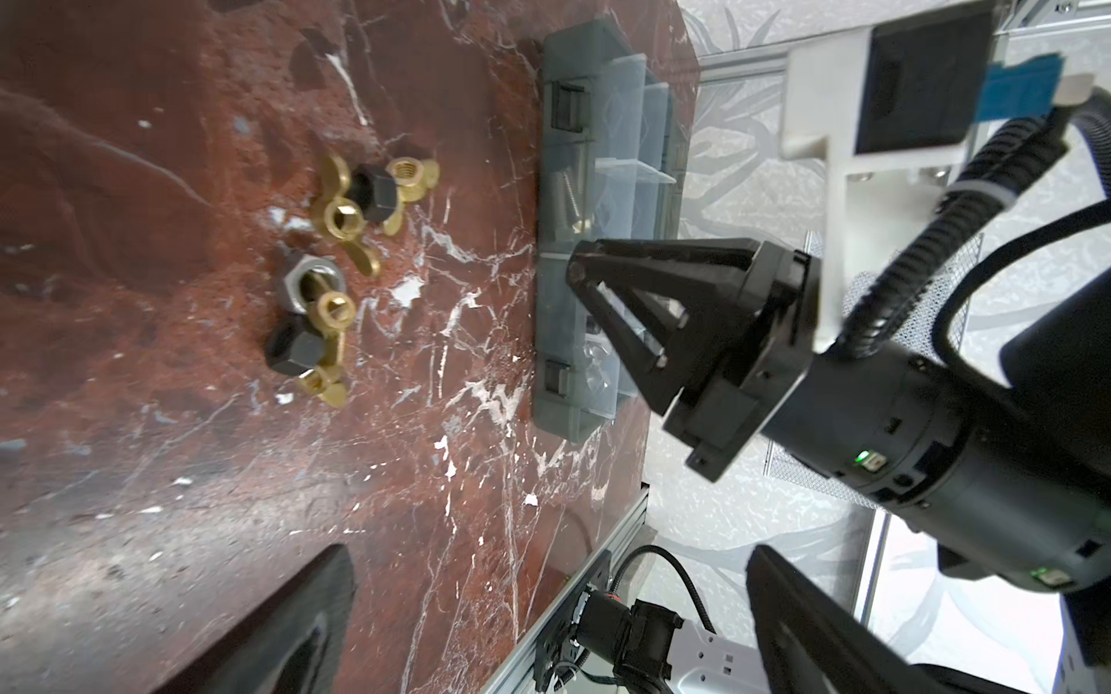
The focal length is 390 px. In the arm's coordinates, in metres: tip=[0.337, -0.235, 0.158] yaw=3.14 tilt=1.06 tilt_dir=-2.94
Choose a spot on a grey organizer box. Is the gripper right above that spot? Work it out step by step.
Grey organizer box: at (615, 143)
Where the gripper would land: (256, 424)
Error right in the image ≈ 0.272 m
Error up in the image ≈ 0.135 m
Image right, in the arm's axes = (cos(yaw), sin(yaw)) = (cos(3.14), sin(3.14)) = (-1.000, 0.002)
Image up, in the arm's axes = (-sin(yaw), cos(yaw)) = (-0.002, -1.000)
Move = error right × image right + error up × image up = 0.272 × (-1.000, 0.002) + 0.135 × (-0.002, -1.000) = (-0.272, -0.134) m
Target = tip + move = (0.337, -0.235) + (-0.272, -0.134) = (0.065, -0.369) m
Distance to move = √((-0.272)² + (-0.134)²) = 0.303 m
Lined up (within 0.02 m)? 0.303 ≥ 0.02, so no
